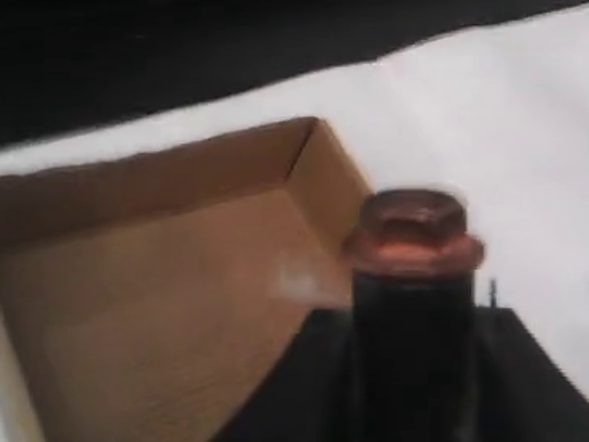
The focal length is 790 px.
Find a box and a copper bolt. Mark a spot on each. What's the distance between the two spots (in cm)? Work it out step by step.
Box: at (141, 284), depth ≈ 27.6 cm
Copper bolt: at (411, 235), depth ≈ 10.2 cm
Difference across the image ≈ 10.0 cm
Depth difference = 27.6 − 10.2 = 17.4 cm
Total distance = √(difference across the image² + depth difference²) = √(10.0² + 17.4²) = 20.1 cm
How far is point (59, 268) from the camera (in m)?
0.269
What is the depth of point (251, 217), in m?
0.306
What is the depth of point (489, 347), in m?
0.100
